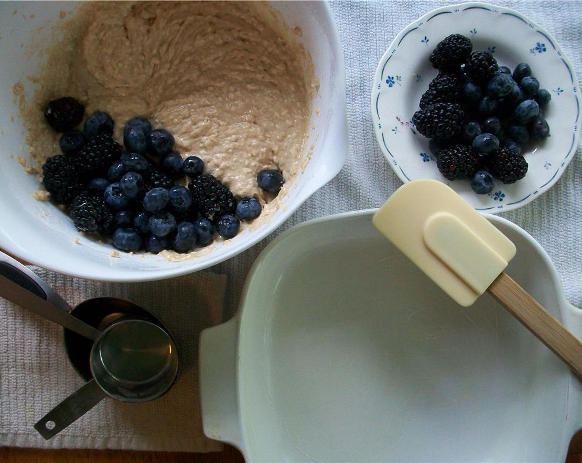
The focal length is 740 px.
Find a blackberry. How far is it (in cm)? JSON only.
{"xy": [439, 120], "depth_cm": 52.2}
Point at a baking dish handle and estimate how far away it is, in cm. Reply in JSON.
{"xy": [220, 383], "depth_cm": 49.1}
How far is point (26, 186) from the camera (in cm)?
47.4
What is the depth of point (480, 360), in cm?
54.2
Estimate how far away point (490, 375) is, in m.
0.540
